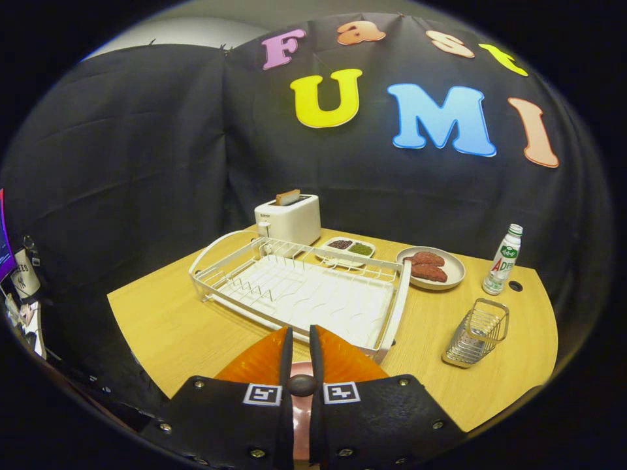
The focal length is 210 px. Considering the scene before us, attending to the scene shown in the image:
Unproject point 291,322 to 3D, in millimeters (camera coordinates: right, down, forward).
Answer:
(-39, 184, 364)

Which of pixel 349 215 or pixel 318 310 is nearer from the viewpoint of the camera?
pixel 318 310

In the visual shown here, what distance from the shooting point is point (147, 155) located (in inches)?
24.04

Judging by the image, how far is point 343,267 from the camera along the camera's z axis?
54.2 cm

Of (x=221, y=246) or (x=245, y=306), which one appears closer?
(x=245, y=306)

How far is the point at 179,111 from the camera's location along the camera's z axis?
0.642 metres

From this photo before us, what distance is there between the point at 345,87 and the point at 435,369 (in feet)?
3.124

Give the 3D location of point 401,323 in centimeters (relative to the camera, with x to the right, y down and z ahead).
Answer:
(17.3, 19.2, 35.4)

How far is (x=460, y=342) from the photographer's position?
22.9 cm

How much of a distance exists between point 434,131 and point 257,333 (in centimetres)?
79.2

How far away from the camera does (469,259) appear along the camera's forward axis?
1.843ft

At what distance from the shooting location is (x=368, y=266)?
1.762 ft

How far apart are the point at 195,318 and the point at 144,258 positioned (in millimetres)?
562

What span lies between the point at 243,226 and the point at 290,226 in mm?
547

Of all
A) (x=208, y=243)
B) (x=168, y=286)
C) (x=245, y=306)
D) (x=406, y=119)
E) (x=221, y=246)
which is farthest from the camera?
(x=208, y=243)

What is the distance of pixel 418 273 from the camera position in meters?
0.482

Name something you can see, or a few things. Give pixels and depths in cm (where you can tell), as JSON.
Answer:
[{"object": "dish rack", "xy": [297, 291], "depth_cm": 45.1}, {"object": "pinkish strip", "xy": [300, 427]}, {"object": "meat dish", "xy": [433, 267], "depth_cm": 48.8}, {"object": "table", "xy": [166, 320], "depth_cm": 36.3}, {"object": "bottle", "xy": [503, 260]}, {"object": "wire basket", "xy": [477, 332]}]

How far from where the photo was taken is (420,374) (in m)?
0.228
